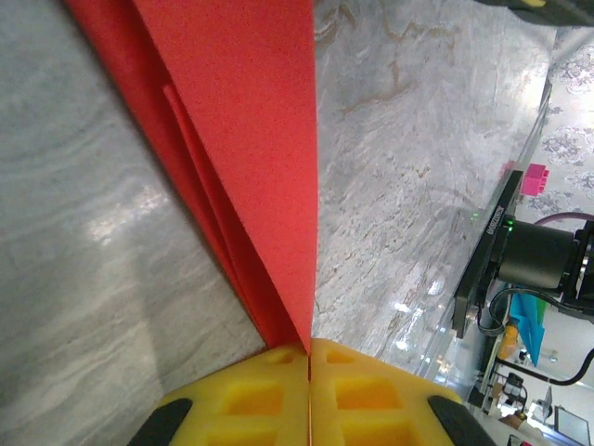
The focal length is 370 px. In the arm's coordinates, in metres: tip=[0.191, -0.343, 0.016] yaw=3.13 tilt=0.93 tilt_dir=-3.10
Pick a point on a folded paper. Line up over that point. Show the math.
Folded paper: pixel (251, 121)
Where the gripper would land: (288, 350)
Error right in the image ≈ -0.013 m
Error up in the image ≈ 0.061 m
Image right, in the arm's axes = (cos(yaw), sin(yaw)) = (cos(3.13), sin(3.13)) = (-1.000, 0.012)
Image up, in the arm's axes = (-sin(yaw), cos(yaw)) = (-0.012, -1.000)
Move = error right * image right + error up * image up = -0.013 * (-1.000, 0.012) + 0.061 * (-0.012, -1.000) = (0.012, -0.061) m
Target = tip + move = (0.191, -0.343) + (0.012, -0.061) = (0.203, -0.404) m
Distance to move = sqrt(0.012^2 + (-0.061)^2) = 0.062 m
Lined up already (within 0.02 m)? 0.062 >= 0.02, so no
